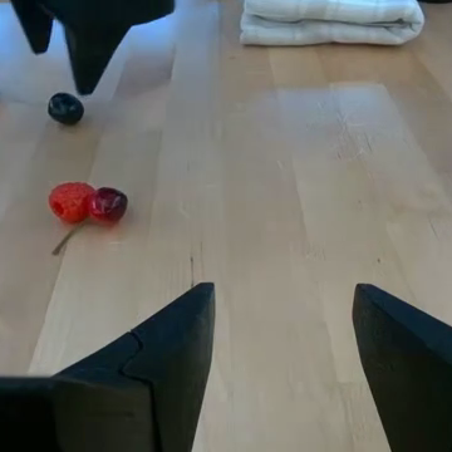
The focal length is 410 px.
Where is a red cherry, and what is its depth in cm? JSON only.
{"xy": [108, 200], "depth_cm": 23.6}
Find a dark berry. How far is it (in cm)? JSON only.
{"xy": [65, 108], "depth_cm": 30.8}
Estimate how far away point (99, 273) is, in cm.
22.0
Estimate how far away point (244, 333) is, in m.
0.194
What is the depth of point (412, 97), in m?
0.335
